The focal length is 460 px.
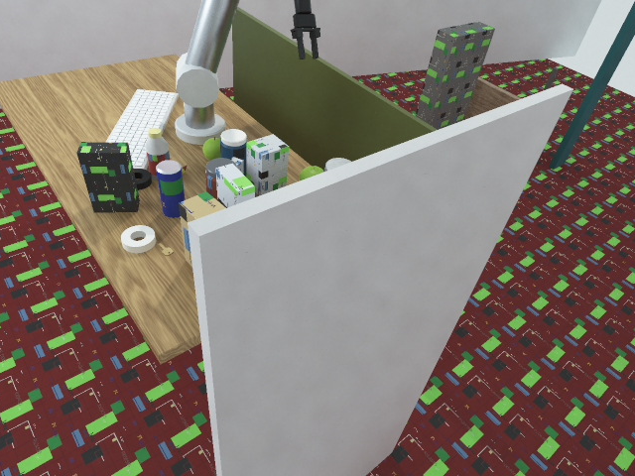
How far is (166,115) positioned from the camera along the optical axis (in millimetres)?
1421

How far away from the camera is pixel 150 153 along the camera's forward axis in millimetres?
1155

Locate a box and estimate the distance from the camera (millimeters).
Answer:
(109,177), 1037 millimeters

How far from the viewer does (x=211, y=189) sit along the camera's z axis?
1.069 meters

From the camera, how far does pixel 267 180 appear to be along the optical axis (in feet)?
3.864

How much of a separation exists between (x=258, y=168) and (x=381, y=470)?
1.109m

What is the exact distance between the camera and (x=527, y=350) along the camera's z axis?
199.3 centimetres

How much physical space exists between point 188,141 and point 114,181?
340 mm

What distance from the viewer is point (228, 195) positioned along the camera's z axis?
96.9 cm

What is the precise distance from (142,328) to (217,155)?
55.2 cm

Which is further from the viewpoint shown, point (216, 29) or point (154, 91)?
point (154, 91)

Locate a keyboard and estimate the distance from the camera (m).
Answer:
(141, 119), 1.384 m

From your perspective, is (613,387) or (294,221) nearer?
(294,221)

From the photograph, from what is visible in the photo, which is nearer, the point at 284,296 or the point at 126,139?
the point at 284,296

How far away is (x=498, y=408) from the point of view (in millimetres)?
1779

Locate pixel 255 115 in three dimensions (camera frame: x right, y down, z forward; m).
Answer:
(-0.264, -0.522, 1.986)

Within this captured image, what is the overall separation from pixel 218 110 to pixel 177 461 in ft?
3.765

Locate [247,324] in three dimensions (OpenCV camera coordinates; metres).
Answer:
(-0.077, 0.095, 0.511)

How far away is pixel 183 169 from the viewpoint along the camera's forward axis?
1.230 meters

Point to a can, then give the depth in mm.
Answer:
(171, 186), 1044 mm
